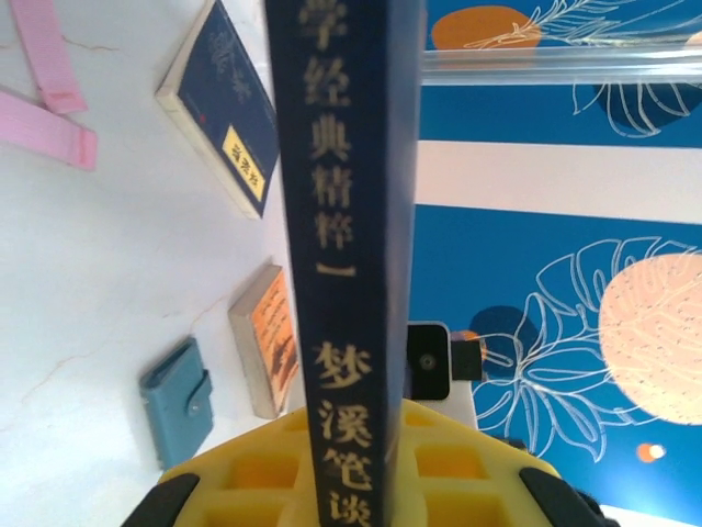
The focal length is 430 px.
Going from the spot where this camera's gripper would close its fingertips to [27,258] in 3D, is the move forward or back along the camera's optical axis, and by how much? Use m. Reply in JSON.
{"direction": "forward", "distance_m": 0.165}

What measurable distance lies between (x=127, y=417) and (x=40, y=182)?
0.197m

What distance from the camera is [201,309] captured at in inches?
17.06

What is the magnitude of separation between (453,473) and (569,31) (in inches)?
28.32

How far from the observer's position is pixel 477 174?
69.6cm

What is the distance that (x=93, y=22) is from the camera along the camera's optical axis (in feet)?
0.933

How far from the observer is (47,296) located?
0.898 feet

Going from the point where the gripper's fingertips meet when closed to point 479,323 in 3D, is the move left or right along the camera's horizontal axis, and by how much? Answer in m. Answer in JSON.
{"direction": "right", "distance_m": 0.199}

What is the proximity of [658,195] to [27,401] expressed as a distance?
769mm

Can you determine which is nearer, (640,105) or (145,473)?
(145,473)

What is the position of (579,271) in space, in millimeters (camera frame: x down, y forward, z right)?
(13, 645, 343)

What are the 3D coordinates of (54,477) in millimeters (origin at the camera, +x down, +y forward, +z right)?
(146, 291, -202)

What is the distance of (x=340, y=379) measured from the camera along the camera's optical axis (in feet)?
0.154

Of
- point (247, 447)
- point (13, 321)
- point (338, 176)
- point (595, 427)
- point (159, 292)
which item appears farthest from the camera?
point (595, 427)

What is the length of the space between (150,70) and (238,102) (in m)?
0.117

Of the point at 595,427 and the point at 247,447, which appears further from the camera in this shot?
the point at 595,427

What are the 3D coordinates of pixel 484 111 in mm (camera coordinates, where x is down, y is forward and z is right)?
(-248, 703, 217)

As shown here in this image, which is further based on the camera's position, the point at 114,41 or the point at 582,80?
the point at 582,80

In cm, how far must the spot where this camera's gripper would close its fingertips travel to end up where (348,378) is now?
5.2

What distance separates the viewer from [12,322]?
0.834ft

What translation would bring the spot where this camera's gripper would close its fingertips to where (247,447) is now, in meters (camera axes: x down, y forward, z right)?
(-0.004, -0.022, -0.019)

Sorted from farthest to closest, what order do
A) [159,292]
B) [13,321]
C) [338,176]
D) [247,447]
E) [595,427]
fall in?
[595,427], [159,292], [13,321], [247,447], [338,176]

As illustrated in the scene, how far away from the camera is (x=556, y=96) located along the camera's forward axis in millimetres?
678

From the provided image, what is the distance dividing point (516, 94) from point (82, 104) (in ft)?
2.061

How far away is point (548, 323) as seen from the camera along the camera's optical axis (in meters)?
0.649

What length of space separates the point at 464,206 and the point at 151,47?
19.74 inches

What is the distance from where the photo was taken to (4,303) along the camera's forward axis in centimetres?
24.9
